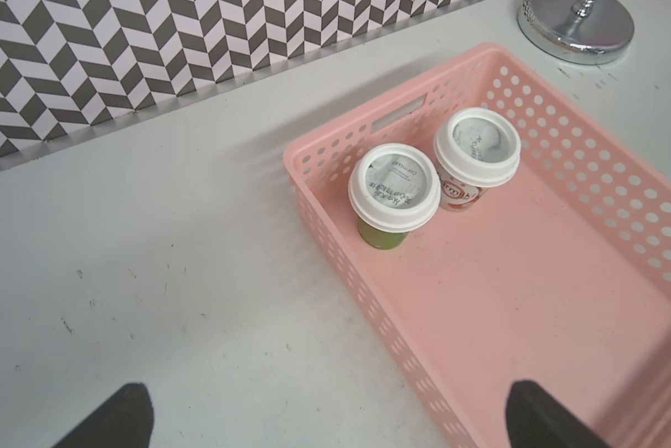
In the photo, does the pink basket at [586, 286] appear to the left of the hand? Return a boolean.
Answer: false
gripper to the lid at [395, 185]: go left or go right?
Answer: right
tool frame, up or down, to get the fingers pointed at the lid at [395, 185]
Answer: down
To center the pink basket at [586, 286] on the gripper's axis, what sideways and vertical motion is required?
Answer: right by 25.1 cm / down by 14.5 cm
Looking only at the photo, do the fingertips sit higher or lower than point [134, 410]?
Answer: higher
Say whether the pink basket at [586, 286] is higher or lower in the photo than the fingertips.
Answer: higher
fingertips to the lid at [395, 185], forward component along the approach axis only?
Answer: 20.3 cm
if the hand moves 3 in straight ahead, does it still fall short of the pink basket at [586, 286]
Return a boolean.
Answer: true
